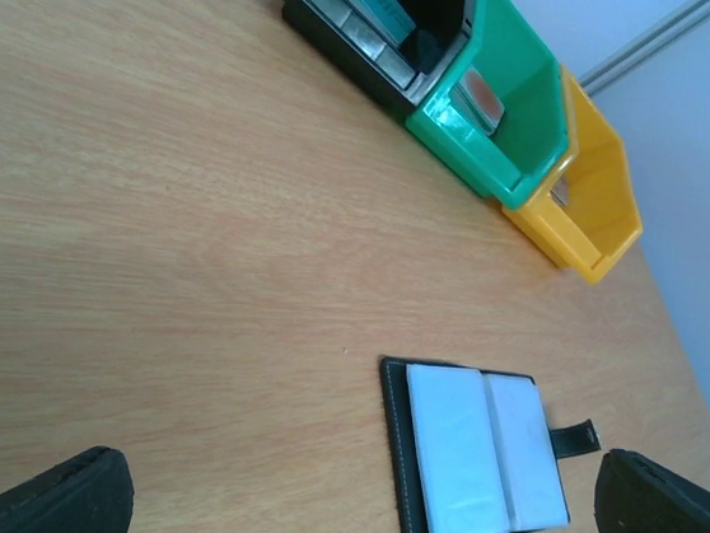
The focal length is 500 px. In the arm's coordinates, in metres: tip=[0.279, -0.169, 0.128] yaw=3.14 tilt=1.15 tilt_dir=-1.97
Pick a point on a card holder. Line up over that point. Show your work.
Card holder: at (577, 439)
Where the gripper would land: (139, 530)
Gap right in the image ≈ 0.276 m
Gap up in the image ≈ 0.079 m
Image right, in the arm's axes = (cos(yaw), sin(yaw)) = (cos(3.14), sin(3.14)) = (-1.000, 0.002)
Image up, in the arm's axes = (-sin(yaw), cos(yaw)) = (-0.002, -1.000)
Move = gap right × image right + gap up × image up = 0.276 × (-1.000, 0.002) + 0.079 × (-0.002, -1.000) = (-0.276, -0.078) m
Goal = tip + move = (0.279, -0.169) + (-0.276, -0.078) = (0.003, -0.247) m
Length of the move = √((-0.276)² + (-0.078)²) = 0.287 m
Lined up already (within 0.02 m)? 0.287 ≥ 0.02, so no
